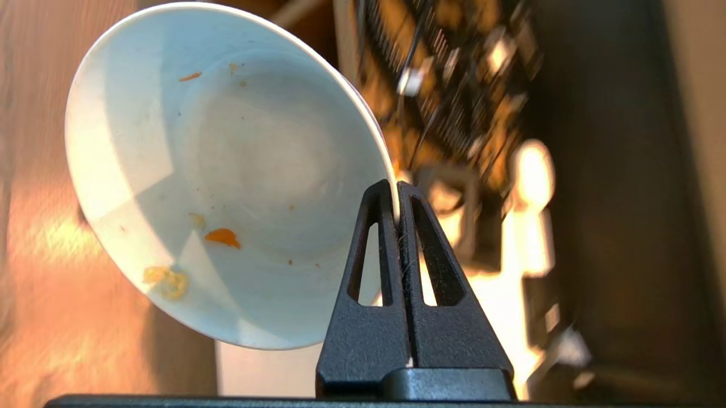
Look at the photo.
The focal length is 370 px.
(1) Which one's further back, pixel [88, 267] or pixel [241, 64]?
Solution: pixel [88, 267]
(2) pixel [592, 199] further than 40 cm from cam
Return a boolean.
Solution: true
(3) Looking at this photo, what's the depth of pixel [573, 15]? Measure in centimeters. Roughly is fine.
Solution: about 61 cm
(4) What's the distance to pixel [528, 281] from the camera position? Measure in centimeters. Roughly is fine.
Solution: about 51 cm
(5) how far away is pixel [40, 91] from the camera in this shot
Measure in centimeters. Roughly is fine.
Solution: about 49 cm
(6) What distance separates pixel [564, 305] from the camera? Measure in centimeters. Roughly is fine.
Solution: about 57 cm
